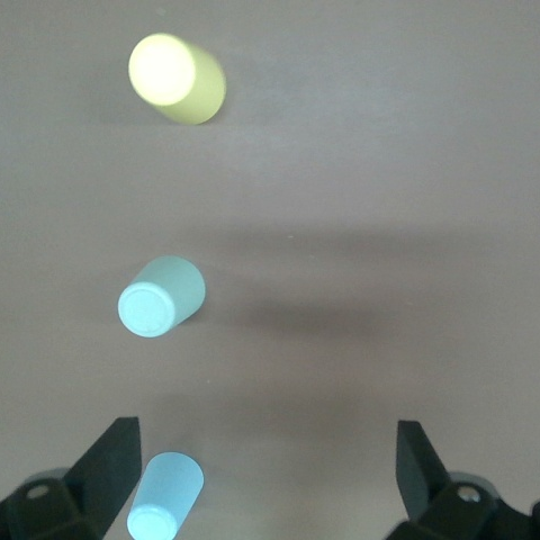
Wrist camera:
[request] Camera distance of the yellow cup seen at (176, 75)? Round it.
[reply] 37 cm
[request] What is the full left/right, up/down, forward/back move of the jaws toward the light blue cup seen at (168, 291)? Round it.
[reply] left by 12 cm, up by 1 cm, forward by 26 cm
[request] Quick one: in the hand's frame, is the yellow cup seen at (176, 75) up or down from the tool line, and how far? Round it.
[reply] up by 20 cm
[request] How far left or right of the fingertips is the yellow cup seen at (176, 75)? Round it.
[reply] left by 9 cm
